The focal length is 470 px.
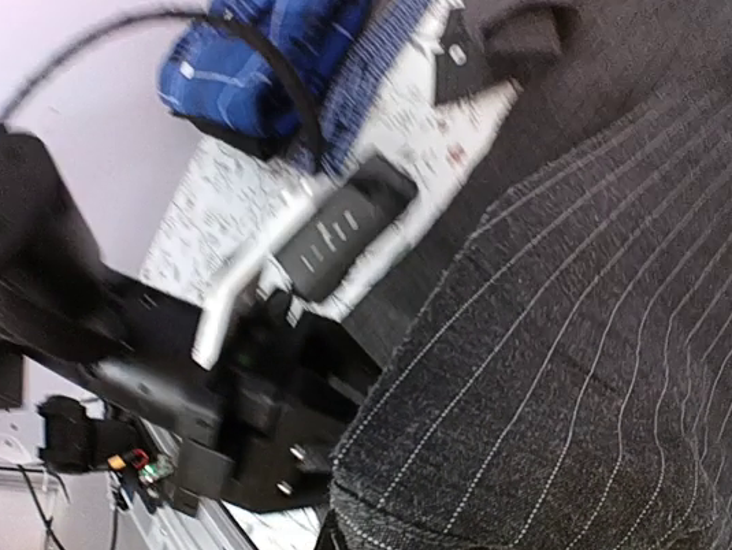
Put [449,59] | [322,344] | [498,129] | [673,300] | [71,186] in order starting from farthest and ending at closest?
[71,186] → [449,59] → [498,129] → [322,344] → [673,300]

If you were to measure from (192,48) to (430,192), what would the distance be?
308 millimetres

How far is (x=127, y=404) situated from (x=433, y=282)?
0.222 m

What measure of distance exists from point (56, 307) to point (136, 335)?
0.038 metres

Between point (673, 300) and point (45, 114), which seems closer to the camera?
point (673, 300)

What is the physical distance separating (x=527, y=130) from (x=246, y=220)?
11.96 inches

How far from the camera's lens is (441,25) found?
1.290 feet

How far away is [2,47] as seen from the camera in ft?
1.310

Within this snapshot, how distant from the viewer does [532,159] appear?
300 mm

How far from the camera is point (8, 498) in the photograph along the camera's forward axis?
22.76 inches

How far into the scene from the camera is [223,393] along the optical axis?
0.485ft

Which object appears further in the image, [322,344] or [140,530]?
[140,530]

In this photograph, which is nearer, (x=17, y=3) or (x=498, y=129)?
(x=498, y=129)

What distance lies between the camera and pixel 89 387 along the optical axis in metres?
0.170

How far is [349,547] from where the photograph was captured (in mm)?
74

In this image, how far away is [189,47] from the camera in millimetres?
445

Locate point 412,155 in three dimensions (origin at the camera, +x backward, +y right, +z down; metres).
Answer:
(-0.376, 0.039, -0.099)

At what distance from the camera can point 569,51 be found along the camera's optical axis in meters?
0.294

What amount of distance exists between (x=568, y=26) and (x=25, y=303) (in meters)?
0.373

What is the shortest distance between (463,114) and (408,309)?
0.162m

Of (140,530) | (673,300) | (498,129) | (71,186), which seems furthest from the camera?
(71,186)

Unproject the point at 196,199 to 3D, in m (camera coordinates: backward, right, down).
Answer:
(-0.570, -0.218, -0.099)

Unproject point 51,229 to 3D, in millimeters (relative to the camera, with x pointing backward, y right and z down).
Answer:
(-114, -92, -14)
